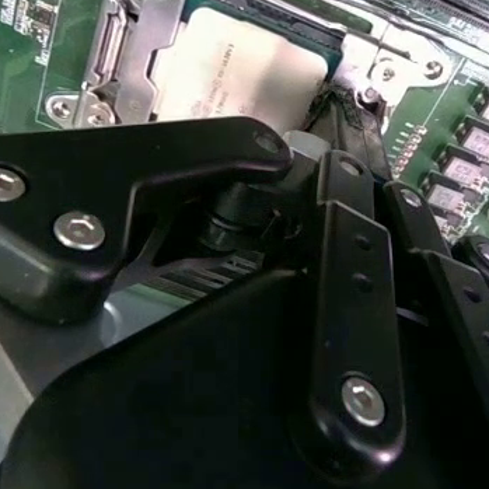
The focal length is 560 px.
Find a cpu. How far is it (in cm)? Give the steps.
Position in the image: (233, 72)
Edge pixels: (160, 56), (306, 107)
Size in pixels = √((306 - 160)² + (107 - 56)²) = 155 px
Physical size ≈ 4.2 cm
Depth = focal length × physical size / size in pixels = 560 × 4.2 / 155 = 15.2 cm
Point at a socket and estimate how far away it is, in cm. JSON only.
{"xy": [125, 17], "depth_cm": 14.7}
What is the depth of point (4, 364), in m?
0.067
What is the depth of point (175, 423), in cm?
6.0
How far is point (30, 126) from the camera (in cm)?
17.1
